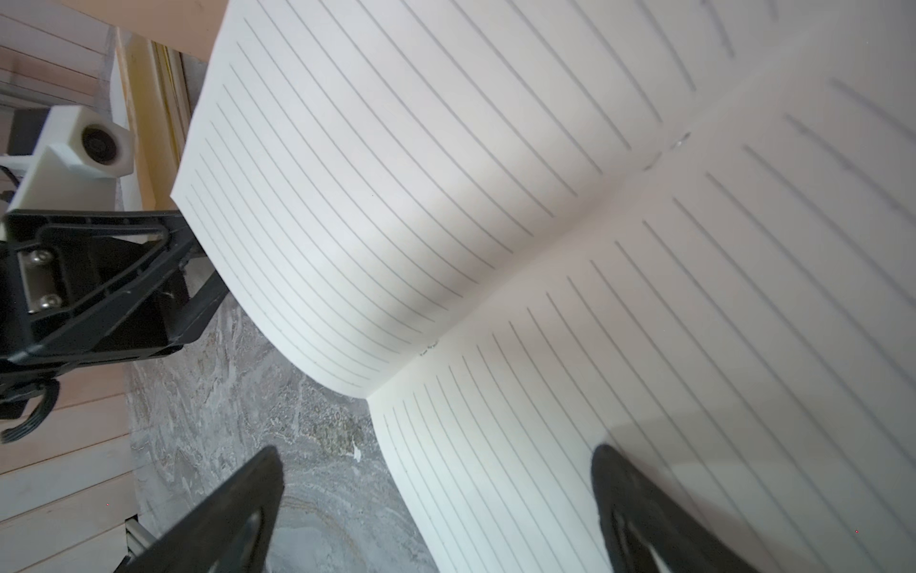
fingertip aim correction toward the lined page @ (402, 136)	left 1.2 centimeters, up 8.2 centimeters
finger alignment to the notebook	right 3.6 centimeters, up 6.0 centimeters
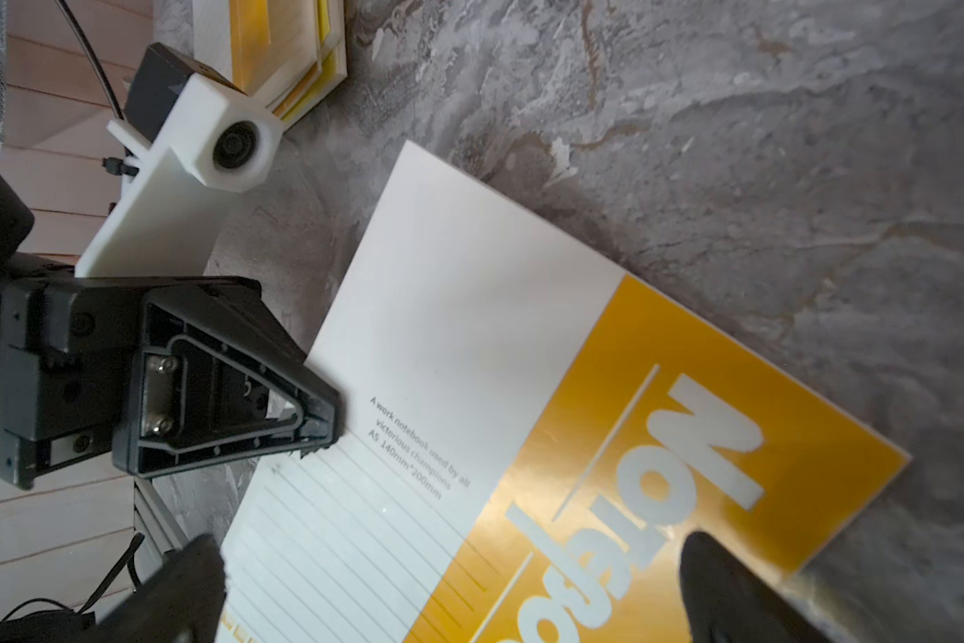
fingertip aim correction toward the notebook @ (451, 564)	left 0.3 centimeters, down 4.8 centimeters
